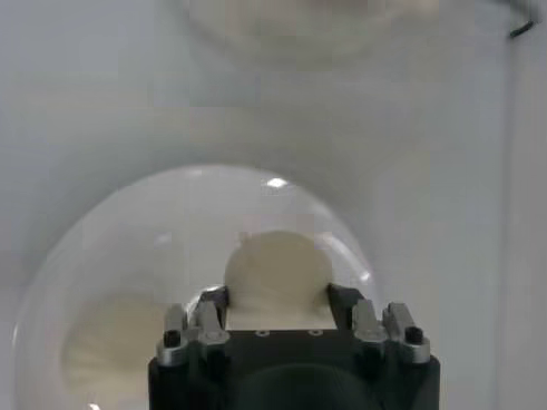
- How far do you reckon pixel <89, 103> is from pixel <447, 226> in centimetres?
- I get 38.0cm.
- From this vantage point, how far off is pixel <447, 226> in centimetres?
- The camera is 41.2cm from pixel <447, 226>.
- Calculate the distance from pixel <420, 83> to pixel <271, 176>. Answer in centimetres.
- I get 21.5cm.
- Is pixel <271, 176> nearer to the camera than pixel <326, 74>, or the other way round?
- I'd say pixel <271, 176>.
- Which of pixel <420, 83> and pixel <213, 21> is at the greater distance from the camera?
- Pixel <420, 83> is the more distant one.
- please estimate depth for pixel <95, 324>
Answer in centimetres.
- I'd say 28.8cm.
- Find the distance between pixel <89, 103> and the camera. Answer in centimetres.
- Roughly 30.1cm from the viewpoint.
